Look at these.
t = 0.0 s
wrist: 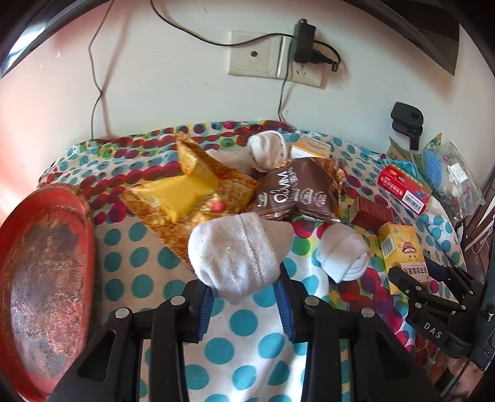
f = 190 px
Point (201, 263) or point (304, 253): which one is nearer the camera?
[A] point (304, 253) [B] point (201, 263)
B
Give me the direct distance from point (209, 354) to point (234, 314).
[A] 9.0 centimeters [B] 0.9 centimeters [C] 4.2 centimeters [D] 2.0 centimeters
C
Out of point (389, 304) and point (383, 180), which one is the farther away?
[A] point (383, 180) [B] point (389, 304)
A
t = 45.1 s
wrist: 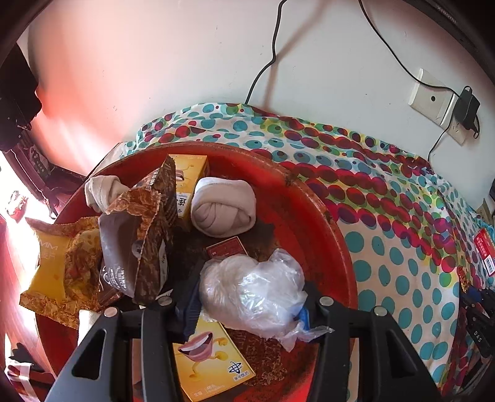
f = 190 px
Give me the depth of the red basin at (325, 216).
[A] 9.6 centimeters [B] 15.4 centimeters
B
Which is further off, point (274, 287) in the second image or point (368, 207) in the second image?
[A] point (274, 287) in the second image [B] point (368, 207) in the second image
B
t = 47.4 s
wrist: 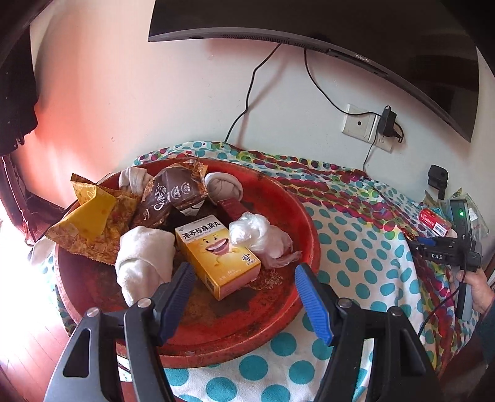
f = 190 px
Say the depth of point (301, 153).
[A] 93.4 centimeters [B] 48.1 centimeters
B
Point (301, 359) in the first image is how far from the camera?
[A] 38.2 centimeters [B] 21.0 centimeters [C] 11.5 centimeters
C
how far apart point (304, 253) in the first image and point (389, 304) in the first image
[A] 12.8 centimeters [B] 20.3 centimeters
A
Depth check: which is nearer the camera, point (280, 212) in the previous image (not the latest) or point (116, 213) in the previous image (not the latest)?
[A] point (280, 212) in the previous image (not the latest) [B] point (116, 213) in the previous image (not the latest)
B
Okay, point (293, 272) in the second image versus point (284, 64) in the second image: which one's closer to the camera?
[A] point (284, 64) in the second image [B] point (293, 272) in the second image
B
